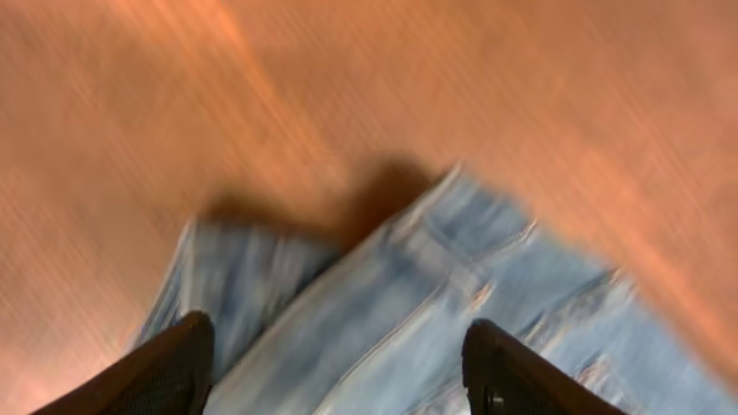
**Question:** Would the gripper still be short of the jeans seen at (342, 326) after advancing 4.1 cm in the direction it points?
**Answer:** yes

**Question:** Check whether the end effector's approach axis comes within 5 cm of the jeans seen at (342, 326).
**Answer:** no

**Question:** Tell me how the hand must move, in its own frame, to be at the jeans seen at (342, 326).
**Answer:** 0.1 cm right, 6.7 cm down and 7.0 cm forward

